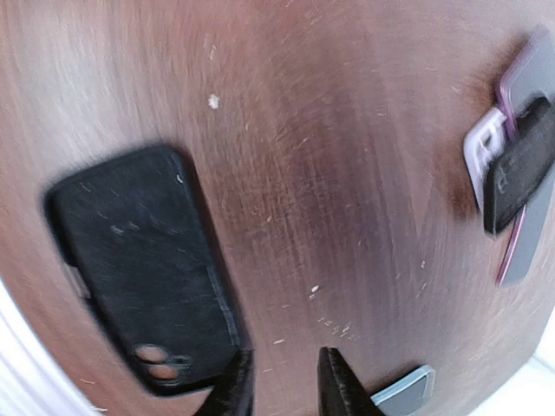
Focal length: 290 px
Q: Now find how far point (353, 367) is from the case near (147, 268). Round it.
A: approximately 0.18 metres
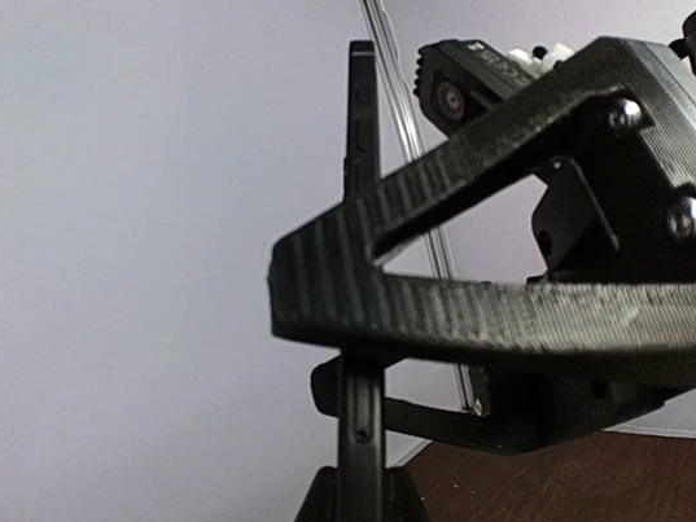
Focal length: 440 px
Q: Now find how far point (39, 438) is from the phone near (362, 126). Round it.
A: approximately 0.57 metres
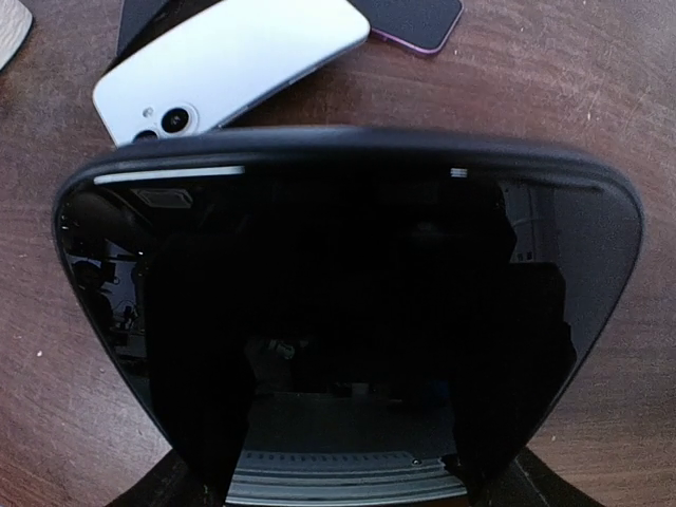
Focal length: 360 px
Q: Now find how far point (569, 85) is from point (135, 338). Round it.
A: approximately 0.29 metres
